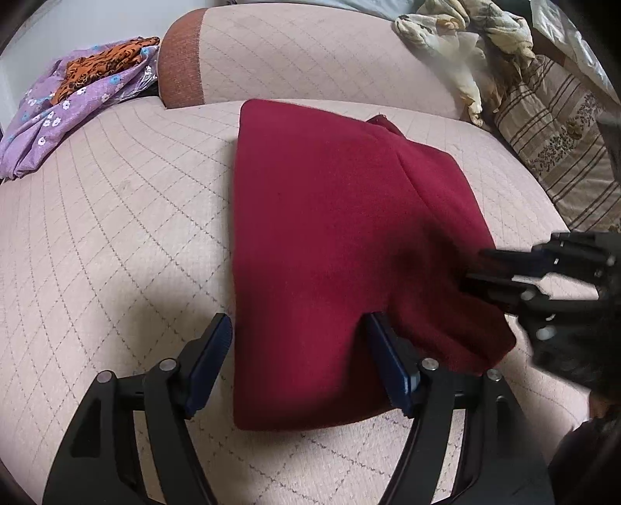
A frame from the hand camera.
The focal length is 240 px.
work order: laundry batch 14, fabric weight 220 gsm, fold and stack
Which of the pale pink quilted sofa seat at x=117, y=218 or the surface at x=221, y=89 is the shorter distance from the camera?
That would be the pale pink quilted sofa seat at x=117, y=218.
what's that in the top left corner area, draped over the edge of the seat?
a purple floral cloth
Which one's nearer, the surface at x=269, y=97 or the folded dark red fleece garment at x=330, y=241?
That would be the folded dark red fleece garment at x=330, y=241.
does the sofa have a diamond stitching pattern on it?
yes, it does
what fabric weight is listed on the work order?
the listed fabric weight is 220 gsm.
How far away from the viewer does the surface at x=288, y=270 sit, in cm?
The camera is 11.9 centimeters from the surface at x=288, y=270.
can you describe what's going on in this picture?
a dark red piece of fabric is lying folded on a pale quilted sofa, with black gripper fingers reaching in from the bottom and the right. around the back of the sofa there are a bolster, some patterned cloths and a striped cushion.
